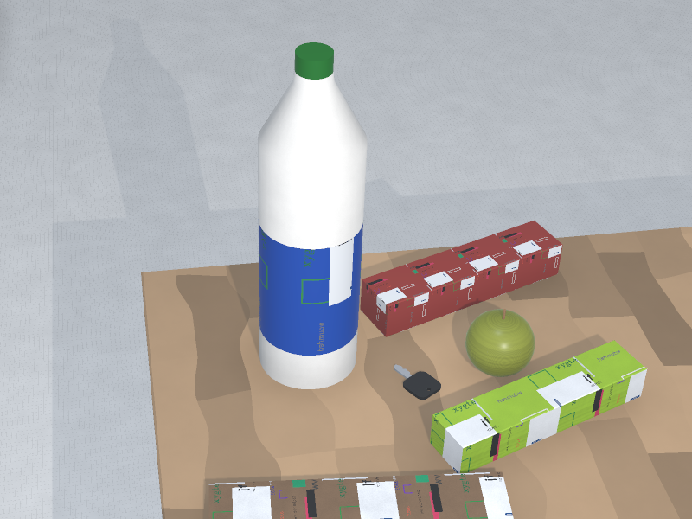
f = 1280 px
If you stretched a string from the surface at (x=178, y=482) straight to the surface at (x=249, y=170), how long would it be?
about 1650 mm
Is the gap between the camera and the key at (x=419, y=383) smaller than 2000 mm? True or false?
true
Please tell me the depth of the bottle at (x=310, y=227) as seen from the camera.
about 1025 mm
